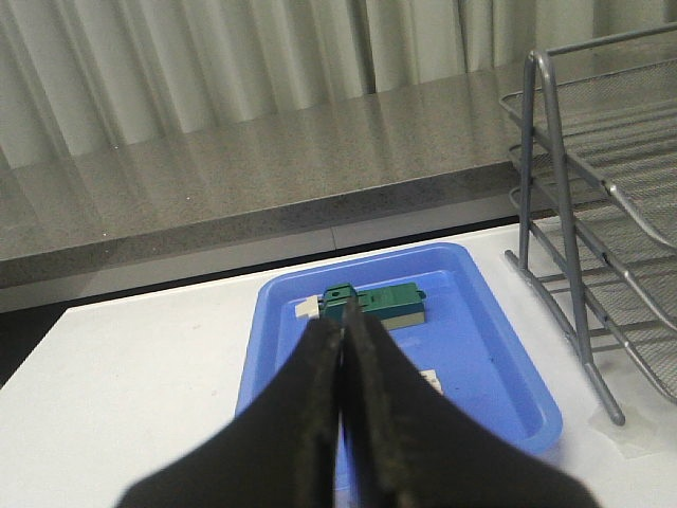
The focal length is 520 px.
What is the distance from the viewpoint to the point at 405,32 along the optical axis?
3.995 ft

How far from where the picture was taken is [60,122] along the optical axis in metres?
1.29

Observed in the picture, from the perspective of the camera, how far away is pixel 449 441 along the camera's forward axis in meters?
0.07

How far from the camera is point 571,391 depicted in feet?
1.46

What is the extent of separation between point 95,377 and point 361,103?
2.661 feet

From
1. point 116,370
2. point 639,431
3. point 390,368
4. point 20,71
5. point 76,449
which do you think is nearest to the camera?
point 390,368

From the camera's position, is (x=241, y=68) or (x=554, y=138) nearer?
(x=554, y=138)

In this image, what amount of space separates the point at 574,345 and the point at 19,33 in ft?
4.38

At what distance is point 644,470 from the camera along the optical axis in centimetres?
36.8

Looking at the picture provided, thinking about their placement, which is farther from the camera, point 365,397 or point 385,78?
point 385,78

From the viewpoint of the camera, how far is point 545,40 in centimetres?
124.5

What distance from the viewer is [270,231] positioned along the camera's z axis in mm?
733

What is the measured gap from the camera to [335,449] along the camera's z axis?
0.10 metres

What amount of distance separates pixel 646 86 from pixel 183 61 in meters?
0.99

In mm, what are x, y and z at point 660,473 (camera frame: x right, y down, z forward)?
(224, 169, 363)

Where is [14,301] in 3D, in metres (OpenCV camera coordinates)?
(-0.489, 0.106, 0.788)

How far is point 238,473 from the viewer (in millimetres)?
64

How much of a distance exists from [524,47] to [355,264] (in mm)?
865

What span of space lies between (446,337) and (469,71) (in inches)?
34.62

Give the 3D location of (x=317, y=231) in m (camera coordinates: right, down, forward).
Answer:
(-0.031, 0.001, 0.736)

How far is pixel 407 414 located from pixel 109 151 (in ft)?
4.52

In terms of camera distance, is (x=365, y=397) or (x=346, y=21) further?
(x=346, y=21)

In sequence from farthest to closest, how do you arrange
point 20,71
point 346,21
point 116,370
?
1. point 20,71
2. point 346,21
3. point 116,370
